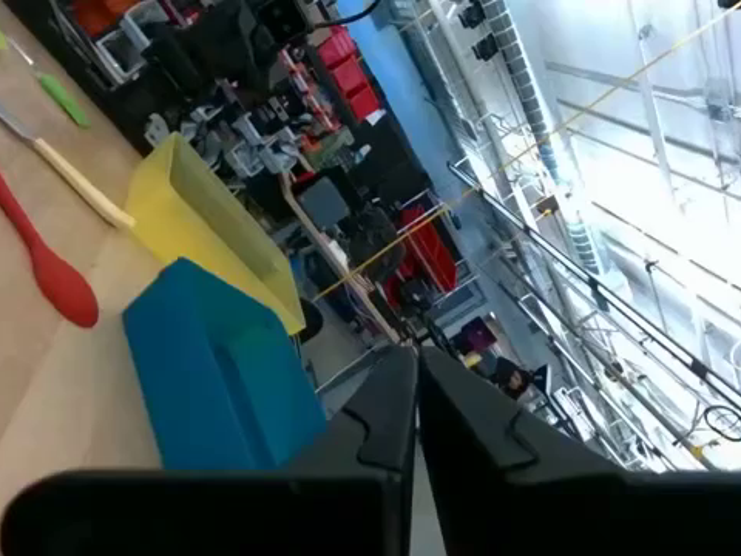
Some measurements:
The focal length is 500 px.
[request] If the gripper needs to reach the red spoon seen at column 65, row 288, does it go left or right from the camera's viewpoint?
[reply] left
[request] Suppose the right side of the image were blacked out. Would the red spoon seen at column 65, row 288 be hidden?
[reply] no
